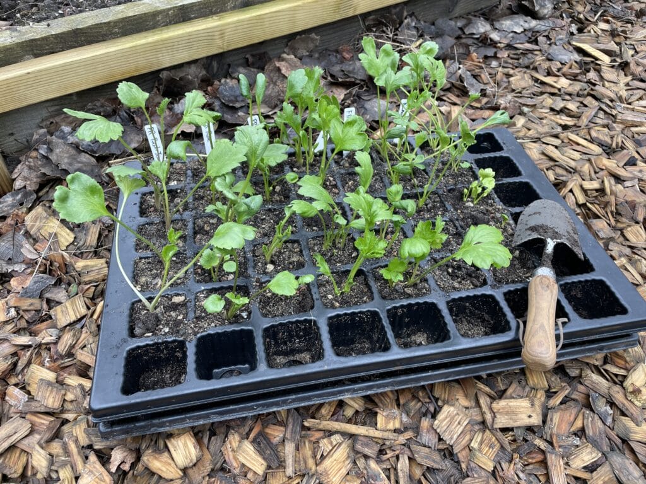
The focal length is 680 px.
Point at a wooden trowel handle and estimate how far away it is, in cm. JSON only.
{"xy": [540, 323], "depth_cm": 62.8}
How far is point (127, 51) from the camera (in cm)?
86.5
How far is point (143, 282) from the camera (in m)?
0.69
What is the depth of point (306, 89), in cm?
77.0
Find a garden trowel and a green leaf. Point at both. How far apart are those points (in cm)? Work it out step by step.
Garden trowel: at (543, 278), depth ≈ 65.5 cm
Green leaf: at (96, 127), depth ≈ 65.4 cm
Offset in the image plane ≈ 45.7 cm
Depth offset = 65.5 - 65.4 = 0.1 cm
Total distance = √(offset in the image plane² + depth offset²) = √(45.7² + 0.1²) = 45.7 cm
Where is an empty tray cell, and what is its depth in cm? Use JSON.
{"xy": [521, 304], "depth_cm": 69.8}
